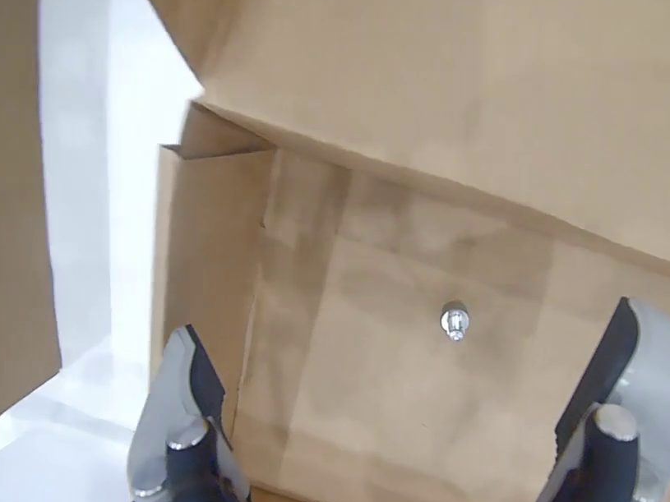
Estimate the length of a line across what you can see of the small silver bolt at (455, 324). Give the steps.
Physical span ≈ 1.9 cm
Endpoints: (455, 301), (455, 341)
Apparent span = 341 - 301 = 40 px
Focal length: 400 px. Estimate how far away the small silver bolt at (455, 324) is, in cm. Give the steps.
Depth = focal length × physical span / apparent span = 400 × 1.9 / 40 = 19.0 cm
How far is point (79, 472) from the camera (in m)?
0.256
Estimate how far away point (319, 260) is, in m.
0.176
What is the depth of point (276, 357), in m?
0.198
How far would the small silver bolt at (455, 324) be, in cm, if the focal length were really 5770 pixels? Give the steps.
Depth = focal length × physical span / apparent span = 5770 × 1.9 / 40 = 274.1 cm
